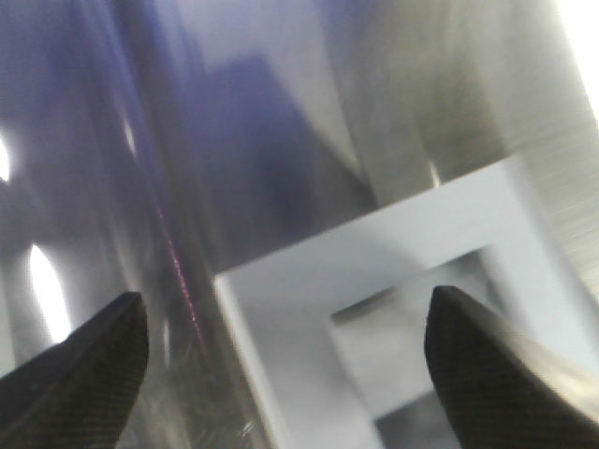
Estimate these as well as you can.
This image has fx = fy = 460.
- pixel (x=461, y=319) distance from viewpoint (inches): 3.9
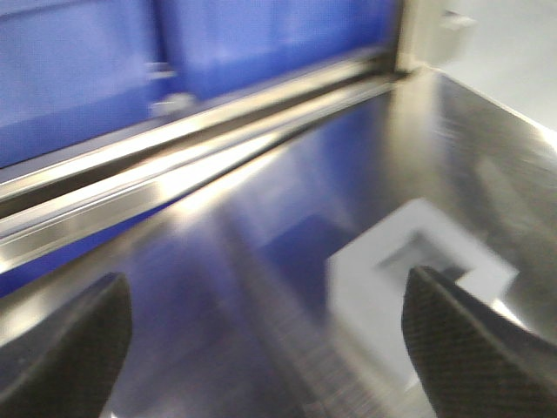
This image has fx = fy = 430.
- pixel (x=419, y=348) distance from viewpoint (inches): 4.3
